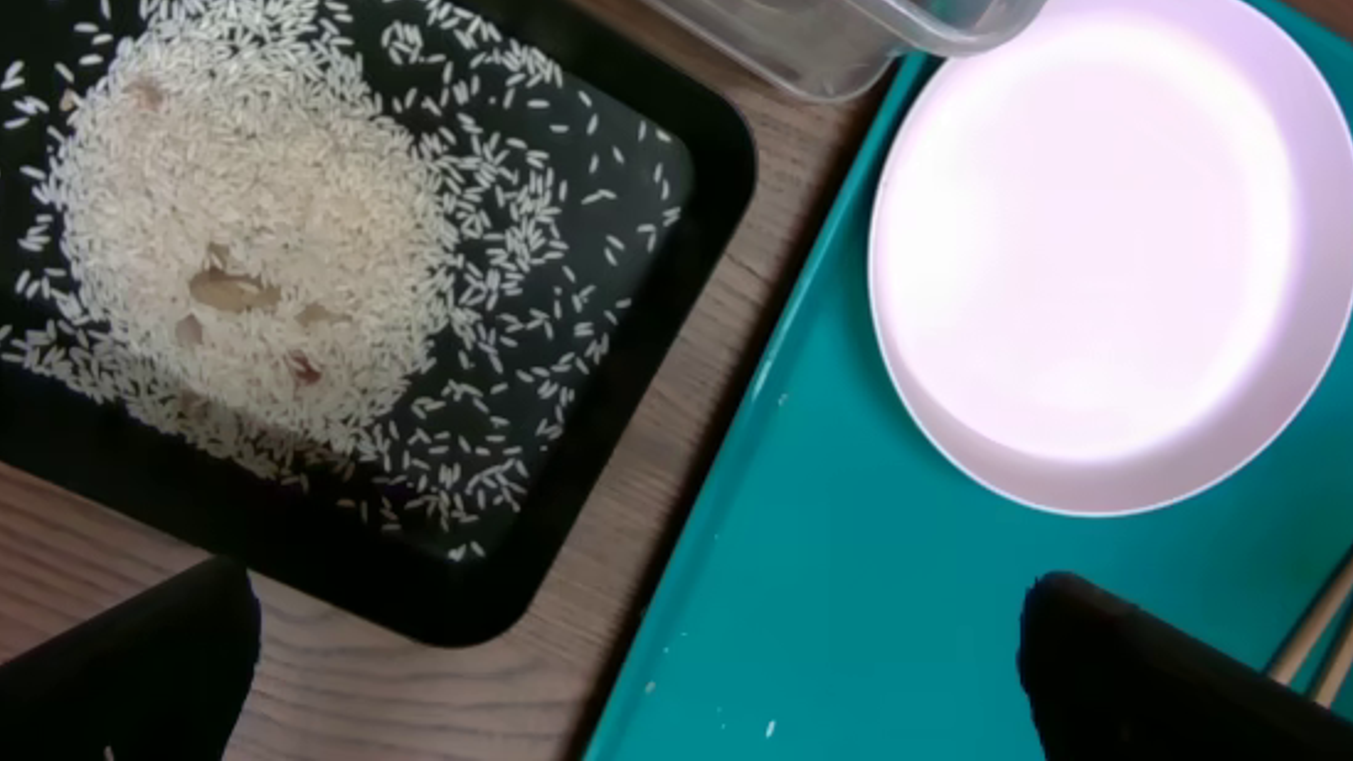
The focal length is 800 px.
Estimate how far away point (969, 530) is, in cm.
30.3
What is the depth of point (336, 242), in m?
0.258
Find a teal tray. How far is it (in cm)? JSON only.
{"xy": [829, 636], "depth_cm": 30.1}
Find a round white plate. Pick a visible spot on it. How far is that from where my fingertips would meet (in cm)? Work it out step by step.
Where the fingertips would meet: pixel (634, 603), depth ≈ 9.5 cm
Round white plate: pixel (1120, 217), depth ≈ 29.2 cm
Ahead = object depth - fingertip depth = 29.2 - 9.5 = 19.7 cm
Right of the fingertips ≈ 17.6 cm
Down from the fingertips ≈ -7.1 cm
Distance = √(ahead² + right² + down²) = √(19.7² + 17.6² + (-7.1)²) = 27.4 cm
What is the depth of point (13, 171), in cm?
24.3
